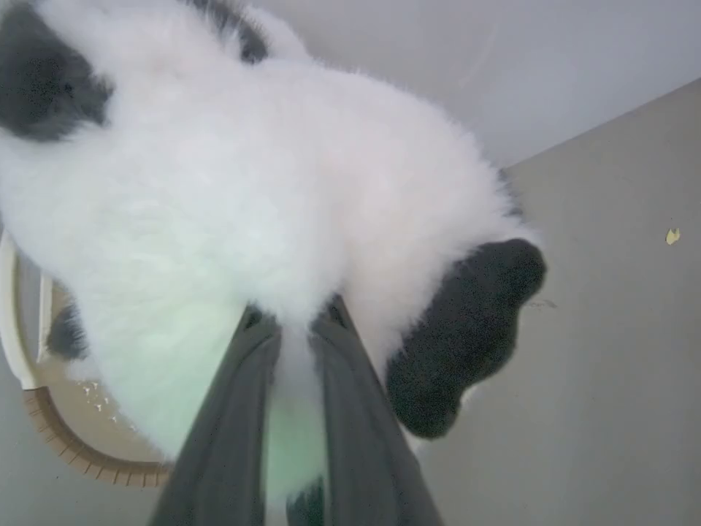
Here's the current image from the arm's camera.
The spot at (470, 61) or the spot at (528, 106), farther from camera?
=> the spot at (528, 106)
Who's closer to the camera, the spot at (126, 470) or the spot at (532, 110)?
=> the spot at (126, 470)
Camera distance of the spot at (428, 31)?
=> 20.3 centimetres
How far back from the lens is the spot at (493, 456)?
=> 43.8 centimetres
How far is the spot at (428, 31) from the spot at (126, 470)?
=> 30.1 centimetres
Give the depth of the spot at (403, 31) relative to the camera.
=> 20.4 centimetres
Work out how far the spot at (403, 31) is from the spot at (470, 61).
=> 4.6 centimetres
